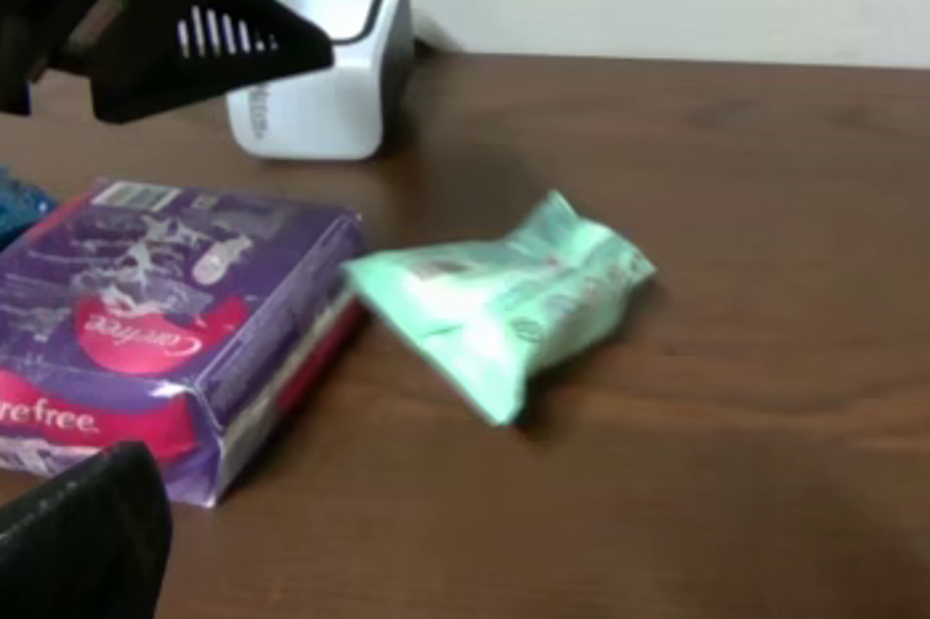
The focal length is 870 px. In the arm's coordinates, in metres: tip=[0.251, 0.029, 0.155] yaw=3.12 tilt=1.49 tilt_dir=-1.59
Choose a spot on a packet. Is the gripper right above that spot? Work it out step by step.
Packet: at (503, 304)
Where the gripper would land: below the picture
Gap right in the picture ~ -0.032 m
Gap up in the picture ~ 0.188 m
Picture right, in the arm's axes = (cos(yaw), sin(yaw)) = (cos(3.12), sin(3.12)) = (-1.000, 0.022)
Picture up, in the arm's axes = (-sin(yaw), cos(yaw)) = (-0.022, -1.000)
Move = gap right * picture right + gap up * picture up = -0.032 * (-1.000, 0.022) + 0.188 * (-0.022, -1.000) = (0.028, -0.189) m
New position = tip + move = (0.251, 0.029) + (0.028, -0.189) = (0.279, -0.160) m
Length of the move = sqrt(0.028**2 + (-0.189)**2) = 0.191 m
Lined up (within 0.02 m)? 0.191 >= 0.02, so no
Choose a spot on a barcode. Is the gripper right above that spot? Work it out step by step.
Barcode: at (150, 197)
Where the gripper would land: below the picture
Gap right in the picture ~ -0.178 m
Gap up in the picture ~ 0.234 m
Picture right, in the arm's axes = (cos(yaw), sin(yaw)) = (cos(3.12), sin(3.12)) = (-1.000, 0.022)
Picture up, in the arm's axes = (-sin(yaw), cos(yaw)) = (-0.022, -1.000)
Move = gap right * picture right + gap up * picture up = -0.178 * (-1.000, 0.022) + 0.234 * (-0.022, -1.000) = (0.173, -0.238) m
New position = tip + move = (0.251, 0.029) + (0.173, -0.238) = (0.424, -0.209) m
Length of the move = sqrt(0.173**2 + (-0.238)**2) = 0.294 m
Lined up (within 0.02 m)? 0.294 >= 0.02, so no
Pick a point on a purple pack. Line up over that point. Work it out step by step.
Purple pack: at (150, 328)
Where the gripper would land: below the picture
Gap right in the picture ~ -0.144 m
Gap up in the picture ~ 0.156 m
Picture right, in the arm's axes = (cos(yaw), sin(yaw)) = (cos(3.12), sin(3.12)) = (-1.000, 0.022)
Picture up, in the arm's axes = (-sin(yaw), cos(yaw)) = (-0.022, -1.000)
Move = gap right * picture right + gap up * picture up = -0.144 * (-1.000, 0.022) + 0.156 * (-0.022, -1.000) = (0.141, -0.159) m
New position = tip + move = (0.251, 0.029) + (0.141, -0.159) = (0.392, -0.130) m
Length of the move = sqrt(0.141**2 + (-0.159)**2) = 0.213 m
Lined up before the move (within 0.02 m)? 0.213 >= 0.02, so no
